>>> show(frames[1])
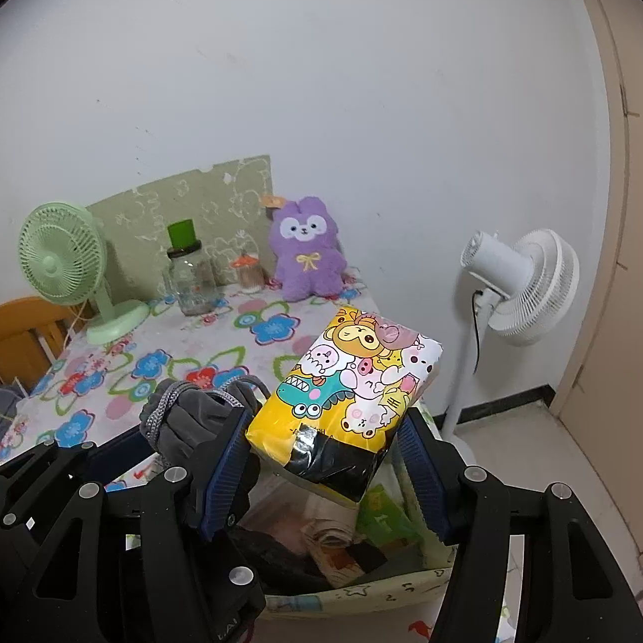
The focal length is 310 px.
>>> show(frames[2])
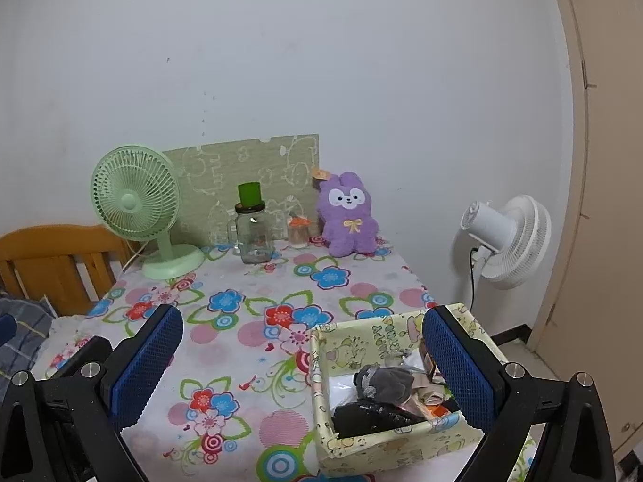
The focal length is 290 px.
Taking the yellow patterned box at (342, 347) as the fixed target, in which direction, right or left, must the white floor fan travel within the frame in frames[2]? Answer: Left.
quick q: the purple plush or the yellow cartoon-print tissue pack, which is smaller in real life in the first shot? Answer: The yellow cartoon-print tissue pack.
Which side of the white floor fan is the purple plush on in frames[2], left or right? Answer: Left.
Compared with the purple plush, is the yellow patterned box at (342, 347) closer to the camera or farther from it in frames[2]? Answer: Closer.
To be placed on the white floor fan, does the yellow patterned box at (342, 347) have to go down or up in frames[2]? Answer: Up.
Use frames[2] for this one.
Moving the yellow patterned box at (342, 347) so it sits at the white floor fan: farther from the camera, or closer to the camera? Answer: Farther.
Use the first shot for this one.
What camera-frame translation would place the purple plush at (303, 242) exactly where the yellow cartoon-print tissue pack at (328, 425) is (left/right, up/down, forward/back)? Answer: 4.1 centimetres to the right, then 20.6 centimetres down, then 45.4 centimetres back.
